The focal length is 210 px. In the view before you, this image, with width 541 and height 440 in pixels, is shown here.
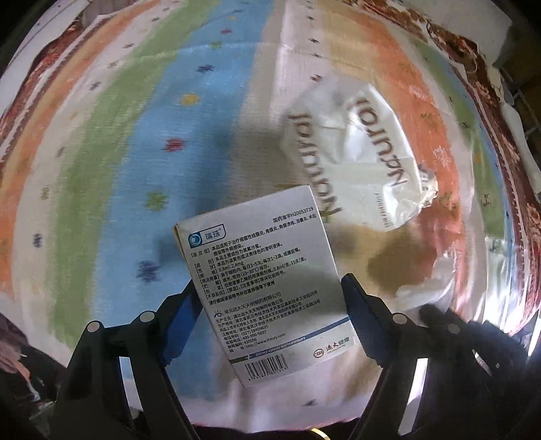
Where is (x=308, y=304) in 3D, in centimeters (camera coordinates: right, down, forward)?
(1.7, 3.9, 9.5)

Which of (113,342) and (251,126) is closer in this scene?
(113,342)

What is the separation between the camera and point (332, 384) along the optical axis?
0.14 m

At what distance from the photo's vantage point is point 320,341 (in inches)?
3.66

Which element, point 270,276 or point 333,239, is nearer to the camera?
point 270,276

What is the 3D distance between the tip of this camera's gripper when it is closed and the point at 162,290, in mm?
94

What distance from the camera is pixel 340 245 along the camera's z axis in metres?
0.17

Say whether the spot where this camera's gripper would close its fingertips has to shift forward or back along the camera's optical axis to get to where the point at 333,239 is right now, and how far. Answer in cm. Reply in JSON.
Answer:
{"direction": "forward", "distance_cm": 4.1}

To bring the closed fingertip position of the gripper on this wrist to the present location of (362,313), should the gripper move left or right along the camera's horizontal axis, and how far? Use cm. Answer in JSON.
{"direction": "right", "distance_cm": 4.0}

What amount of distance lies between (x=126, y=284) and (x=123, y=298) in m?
0.01

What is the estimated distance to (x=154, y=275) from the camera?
0.483 ft

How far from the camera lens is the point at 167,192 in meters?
0.16

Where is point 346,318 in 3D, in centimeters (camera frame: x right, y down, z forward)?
(3.8, 4.9, 9.6)

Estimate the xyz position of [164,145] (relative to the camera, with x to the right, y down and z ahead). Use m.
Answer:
(-0.107, -0.076, 0.172)

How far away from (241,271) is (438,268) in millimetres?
151

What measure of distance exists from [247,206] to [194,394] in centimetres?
17.5

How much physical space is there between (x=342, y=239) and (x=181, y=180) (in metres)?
0.15

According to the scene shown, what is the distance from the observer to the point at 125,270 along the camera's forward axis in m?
0.14

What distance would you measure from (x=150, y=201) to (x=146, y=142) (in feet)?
0.22

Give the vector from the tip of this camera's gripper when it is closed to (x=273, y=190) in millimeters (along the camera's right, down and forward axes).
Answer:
(0, -64, 45)

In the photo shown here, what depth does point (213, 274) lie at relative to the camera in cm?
9.0

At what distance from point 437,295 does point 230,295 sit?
0.14 metres

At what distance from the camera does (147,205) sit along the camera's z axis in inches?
6.23

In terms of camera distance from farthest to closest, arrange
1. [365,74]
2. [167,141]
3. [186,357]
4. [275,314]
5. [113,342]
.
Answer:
[365,74]
[167,141]
[186,357]
[275,314]
[113,342]

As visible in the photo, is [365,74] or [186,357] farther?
[365,74]

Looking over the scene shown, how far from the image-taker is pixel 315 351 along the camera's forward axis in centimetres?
9.2

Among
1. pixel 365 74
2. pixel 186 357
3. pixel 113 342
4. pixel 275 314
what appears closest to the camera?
pixel 113 342
